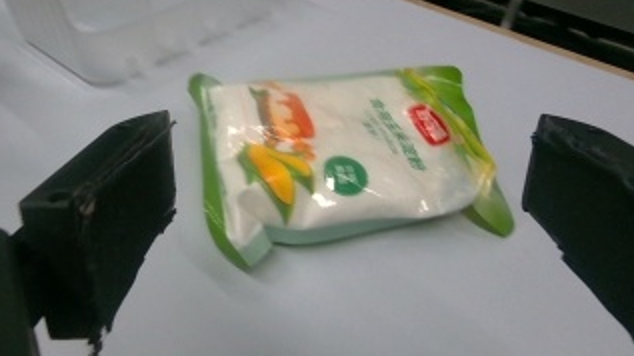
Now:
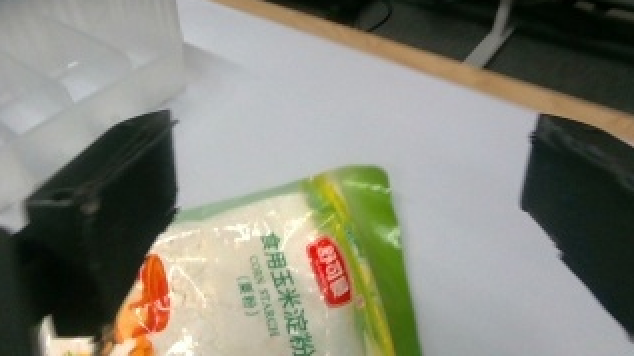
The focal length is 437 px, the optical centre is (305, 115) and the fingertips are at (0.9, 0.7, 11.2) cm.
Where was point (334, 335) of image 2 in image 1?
[439, 160]
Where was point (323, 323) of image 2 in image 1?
[428, 153]
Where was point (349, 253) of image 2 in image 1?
[443, 114]
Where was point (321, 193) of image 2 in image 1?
[411, 79]
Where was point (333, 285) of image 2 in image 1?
[432, 133]
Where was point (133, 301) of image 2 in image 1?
[285, 118]
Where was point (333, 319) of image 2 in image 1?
[435, 152]
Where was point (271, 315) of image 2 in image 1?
[390, 142]
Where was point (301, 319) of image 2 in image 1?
[412, 148]
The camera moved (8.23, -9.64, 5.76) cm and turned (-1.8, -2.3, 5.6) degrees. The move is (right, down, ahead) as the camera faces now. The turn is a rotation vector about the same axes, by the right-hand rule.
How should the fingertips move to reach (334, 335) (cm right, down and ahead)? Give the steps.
Match in image 1: (439, 160)
Lens distortion: small
With the camera's turn undone = (439, 160) rotated by (1.8, 2.3, -5.6) degrees = (461, 132)
Disparity in y = 132 - 335 = -203 px
Pixels from centre = 132 - 115 = 17 px
Depth = (focal length * move down - pixels from centre * move ahead) / disparity = (437 * (-9.64) - 17 * 5.76) / (-203) = (-4212.68 - 97.92) / (-203) = -4310.6 / (-203) = 21.2 cm
Right of the camera = (x - centre x) * depth / focal length = (334 - 305) * 21.2 / 437 = 1.4 cm
Down from the camera = (y - centre y) * depth / focal length = (335 - 115) * 21.2 / 437 = 10.7 cm
From the fingertips = (right, down, depth) - fingertips = (1.4, 10.7, 21.2) - (0.9, 0.7, 11.2) = (0.5, 10.0, 10.0) cm
Between the fingers? no
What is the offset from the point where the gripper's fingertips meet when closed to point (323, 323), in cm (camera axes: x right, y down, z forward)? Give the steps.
Match in image 1: (428, 153)
Lens distortion: small
With the camera's turn undone = (428, 153) rotated by (1.8, 2.3, -5.6) degrees = (449, 126)
Disparity in y = 126 - 323 = -197 px
Pixels from centre = 126 - 115 = 11 px
Depth = (focal length * move down - pixels from centre * move ahead) / disparity = (437 * (-9.64) - 11 * 5.76) / (-197) = (-4212.68 - 63.36) / (-197) = -4276.04 / (-197) = 21.7 cm
Right of the camera = (x - centre x) * depth / focal length = (323 - 305) * 21.7 / 437 = 0.9 cm
Down from the camera = (y - centre y) * depth / focal length = (323 - 115) * 21.7 / 437 = 10.3 cm
From the fingertips = (right, down, depth) - fingertips = (0.9, 10.3, 21.7) - (0.9, 0.7, 11.2) = (0.0, 9.6, 10.5) cm
Between the fingers? no
